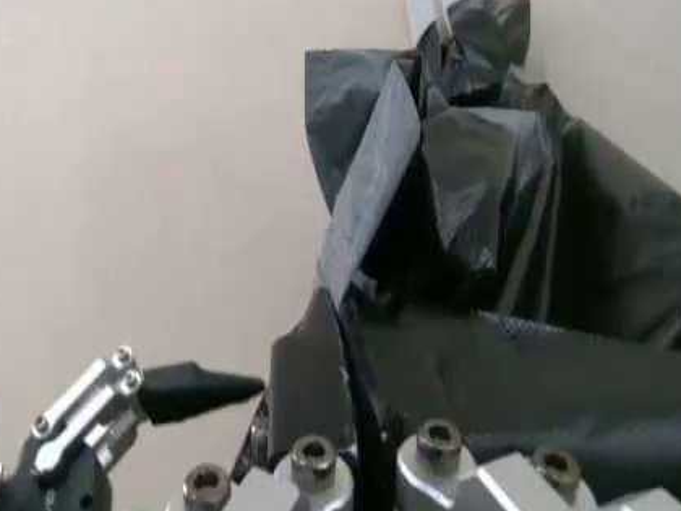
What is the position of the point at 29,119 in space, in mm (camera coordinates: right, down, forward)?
(-316, -105, 510)

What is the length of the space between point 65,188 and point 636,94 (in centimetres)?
46.8

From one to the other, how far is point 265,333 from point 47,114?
0.291 metres

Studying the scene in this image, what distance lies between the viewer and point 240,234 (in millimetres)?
412

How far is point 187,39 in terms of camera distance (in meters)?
0.425

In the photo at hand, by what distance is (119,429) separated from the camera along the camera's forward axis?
0.245m

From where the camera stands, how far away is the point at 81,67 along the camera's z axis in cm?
47.7

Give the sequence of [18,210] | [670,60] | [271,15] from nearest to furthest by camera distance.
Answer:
1. [670,60]
2. [271,15]
3. [18,210]

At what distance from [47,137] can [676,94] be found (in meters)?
0.508

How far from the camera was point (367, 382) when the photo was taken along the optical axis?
0.104 m

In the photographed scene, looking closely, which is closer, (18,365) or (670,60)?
(670,60)

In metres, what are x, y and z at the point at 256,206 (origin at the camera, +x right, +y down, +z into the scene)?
(-0.066, -0.028, 0.405)

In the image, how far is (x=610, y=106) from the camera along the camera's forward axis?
0.309 metres

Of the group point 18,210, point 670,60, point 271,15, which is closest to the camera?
point 670,60

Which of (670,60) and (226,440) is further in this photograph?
(226,440)

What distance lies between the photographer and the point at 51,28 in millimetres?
490

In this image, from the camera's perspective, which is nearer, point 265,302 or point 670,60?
point 670,60

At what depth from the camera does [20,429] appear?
55.3cm

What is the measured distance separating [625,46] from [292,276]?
228 mm

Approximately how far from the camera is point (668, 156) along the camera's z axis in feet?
0.978

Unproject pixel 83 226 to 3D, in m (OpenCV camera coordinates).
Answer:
(-0.250, -0.022, 0.488)

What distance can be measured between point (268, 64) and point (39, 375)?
1.189ft

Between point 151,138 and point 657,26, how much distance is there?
0.359 m
